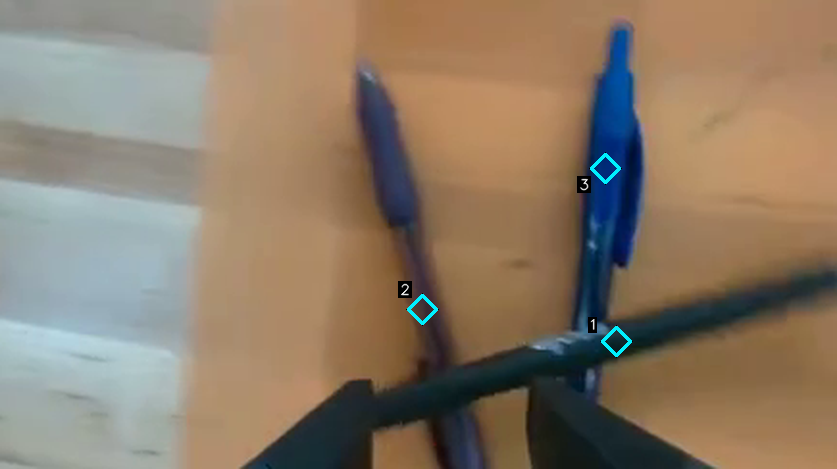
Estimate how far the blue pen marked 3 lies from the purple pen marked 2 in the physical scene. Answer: 6.1 centimetres.
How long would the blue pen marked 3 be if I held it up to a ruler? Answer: 7.9 centimetres.
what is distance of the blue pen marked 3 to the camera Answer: 15.8 centimetres.
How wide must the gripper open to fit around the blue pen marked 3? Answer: 1.4 centimetres.
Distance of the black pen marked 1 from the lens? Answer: 16.2 centimetres.
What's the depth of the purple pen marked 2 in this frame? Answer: 17.5 centimetres.
